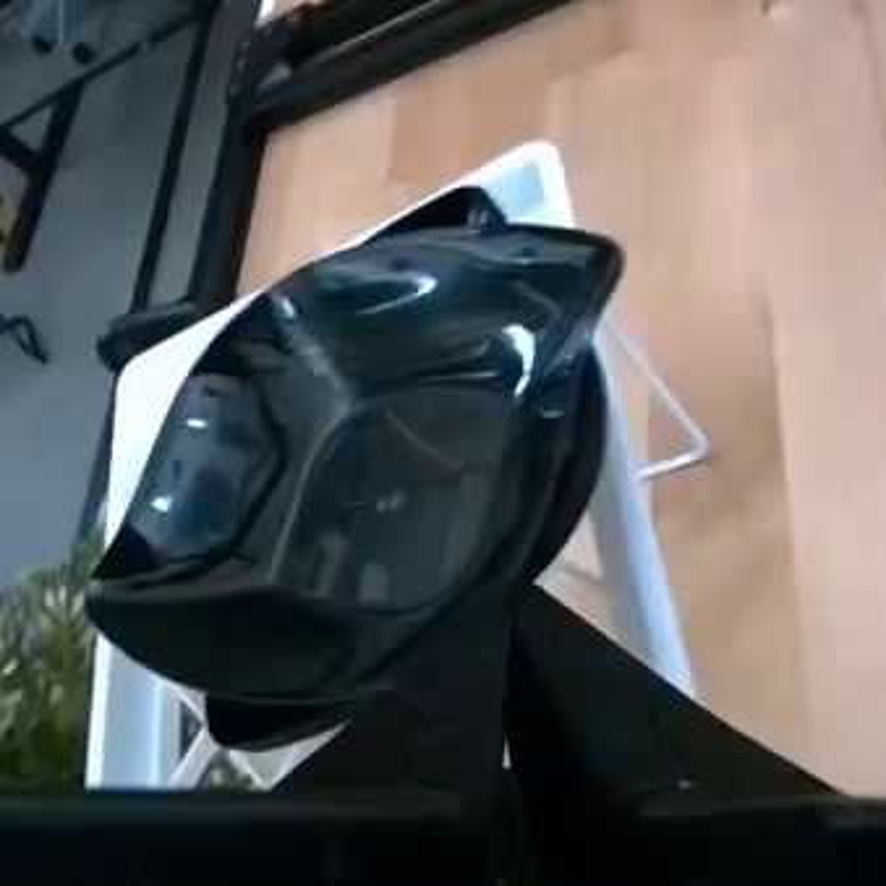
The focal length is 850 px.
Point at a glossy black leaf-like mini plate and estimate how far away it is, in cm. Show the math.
Location: (341, 471)
Opposite edges: (176, 681), (573, 230)
Size in pixels = sqrt((573 - 176)^2 + (681 - 230)^2) = 601 px
Actual size: about 9.8 cm
Distance from the camera = focal length * actual size / size in pixels = 850 * 9.8 / 601 = 13.9 cm
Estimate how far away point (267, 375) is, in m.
0.15
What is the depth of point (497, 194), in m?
0.19
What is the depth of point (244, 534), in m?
0.14
